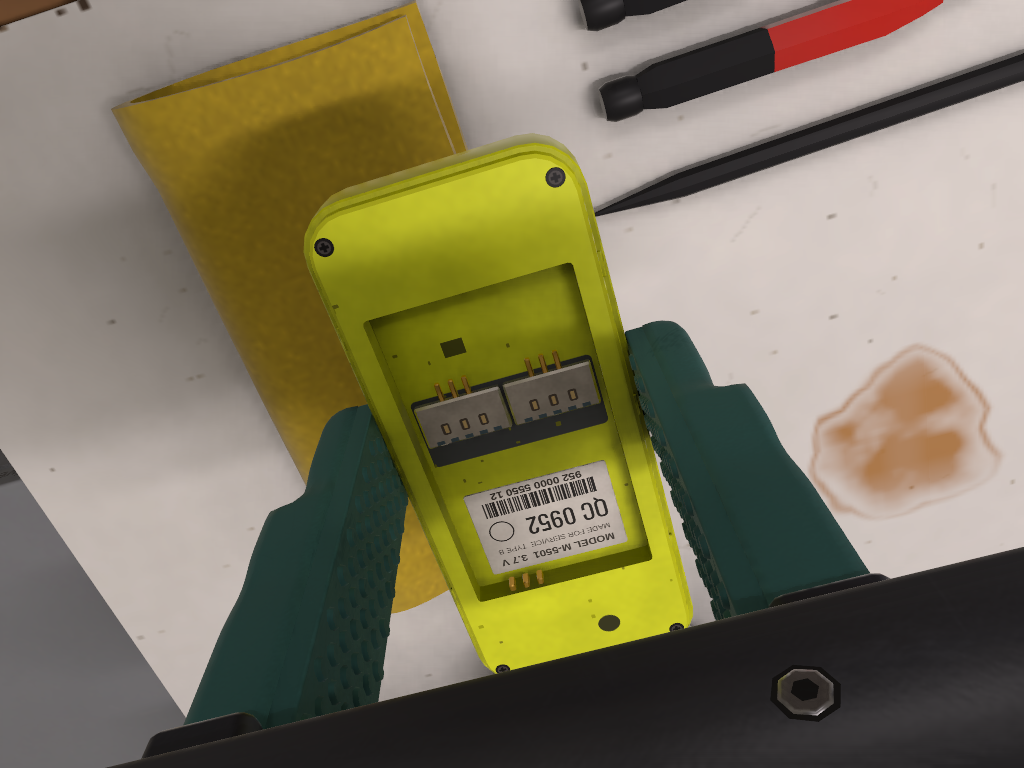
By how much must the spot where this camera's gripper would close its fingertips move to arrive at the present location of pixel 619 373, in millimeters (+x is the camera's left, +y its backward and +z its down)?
(-19, 13, -7)

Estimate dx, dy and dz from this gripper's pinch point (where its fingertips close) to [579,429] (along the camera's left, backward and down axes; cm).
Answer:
(-1.3, 0.2, 0.4)

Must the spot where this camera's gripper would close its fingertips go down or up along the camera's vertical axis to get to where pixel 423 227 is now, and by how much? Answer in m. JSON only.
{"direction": "up", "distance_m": 0.030}

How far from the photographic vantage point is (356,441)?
0.453ft

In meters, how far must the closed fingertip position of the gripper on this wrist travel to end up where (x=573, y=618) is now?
0.048

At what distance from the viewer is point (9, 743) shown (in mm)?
486

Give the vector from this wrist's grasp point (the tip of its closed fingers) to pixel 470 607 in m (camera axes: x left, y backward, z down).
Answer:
(0.009, -0.012, 0.042)

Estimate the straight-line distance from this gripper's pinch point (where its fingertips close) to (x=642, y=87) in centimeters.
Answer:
8.7

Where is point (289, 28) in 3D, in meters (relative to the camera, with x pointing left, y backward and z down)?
(0.052, -0.184, -0.083)

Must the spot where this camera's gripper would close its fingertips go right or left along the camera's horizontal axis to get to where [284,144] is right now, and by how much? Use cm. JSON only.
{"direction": "left", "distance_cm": 5.3}

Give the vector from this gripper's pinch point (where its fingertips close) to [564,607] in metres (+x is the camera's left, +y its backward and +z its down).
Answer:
(-0.011, -0.013, 0.042)

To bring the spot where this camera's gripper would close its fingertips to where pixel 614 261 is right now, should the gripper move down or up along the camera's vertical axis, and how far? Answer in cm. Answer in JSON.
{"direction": "up", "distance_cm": 3.8}

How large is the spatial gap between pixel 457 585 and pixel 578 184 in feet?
0.277

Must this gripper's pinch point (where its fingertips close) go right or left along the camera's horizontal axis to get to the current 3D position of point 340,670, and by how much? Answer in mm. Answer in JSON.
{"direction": "left", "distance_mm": 22}

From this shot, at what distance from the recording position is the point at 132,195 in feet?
0.657

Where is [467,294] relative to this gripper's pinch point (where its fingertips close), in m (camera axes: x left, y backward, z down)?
(0.008, 0.016, -0.020)

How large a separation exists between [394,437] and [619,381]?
0.138 feet

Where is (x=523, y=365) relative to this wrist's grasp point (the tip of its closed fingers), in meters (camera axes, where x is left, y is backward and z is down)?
(-0.002, 0.009, -0.008)

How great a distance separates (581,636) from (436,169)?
4.01 inches

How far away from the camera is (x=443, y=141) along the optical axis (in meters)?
0.186
